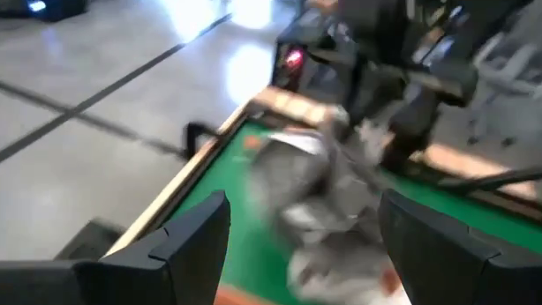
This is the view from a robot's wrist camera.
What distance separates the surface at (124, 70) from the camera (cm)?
259.3 centimeters from the camera.
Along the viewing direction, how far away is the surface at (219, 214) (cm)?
Maybe 8.9 centimeters.
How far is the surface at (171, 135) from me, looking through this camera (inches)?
Its depth is about 80.3 inches.
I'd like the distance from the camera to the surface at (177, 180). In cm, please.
53.7 centimeters from the camera.
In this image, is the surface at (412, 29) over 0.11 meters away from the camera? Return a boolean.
true
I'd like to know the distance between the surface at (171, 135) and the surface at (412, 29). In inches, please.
Approximately 77.7 inches.
